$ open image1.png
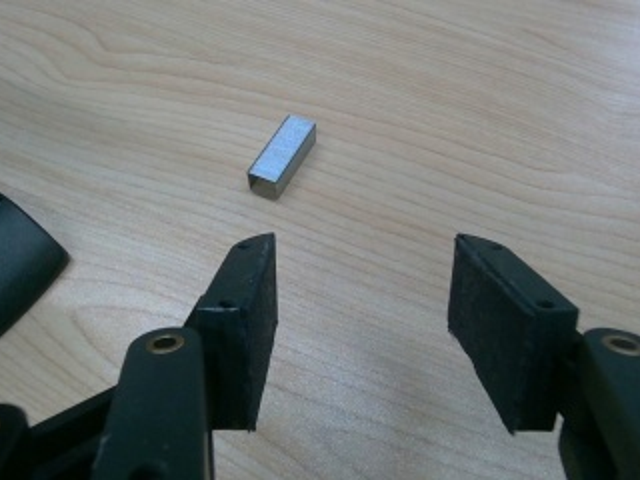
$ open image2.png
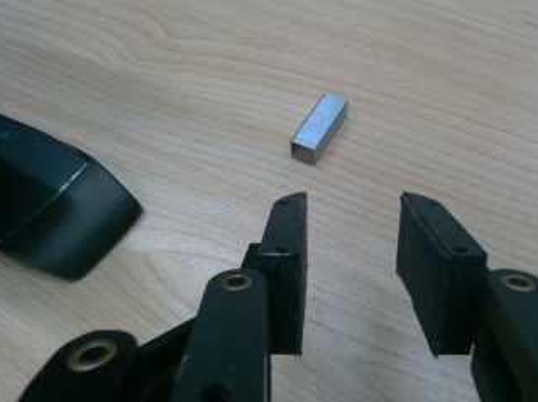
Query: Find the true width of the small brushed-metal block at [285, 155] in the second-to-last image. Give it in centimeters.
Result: The small brushed-metal block at [285, 155] in the second-to-last image: about 1.5 cm.
